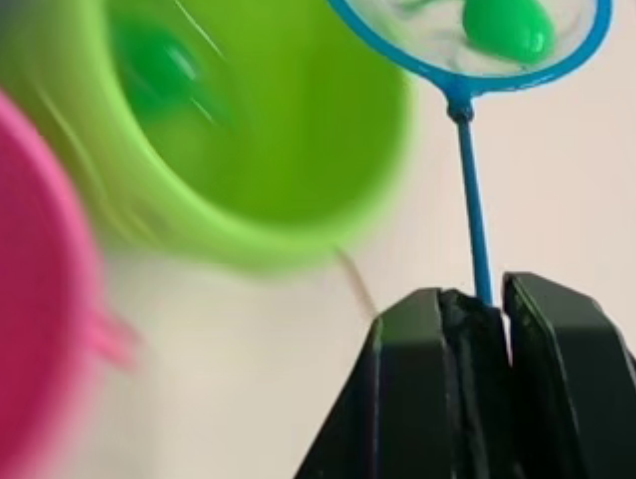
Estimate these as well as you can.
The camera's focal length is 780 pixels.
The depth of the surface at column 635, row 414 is 6.3 centimetres.
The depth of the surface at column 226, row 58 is 26.7 centimetres.
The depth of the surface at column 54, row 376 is 18.2 centimetres.
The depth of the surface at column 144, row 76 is 23.8 centimetres.
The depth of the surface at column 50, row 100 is 19.8 centimetres.
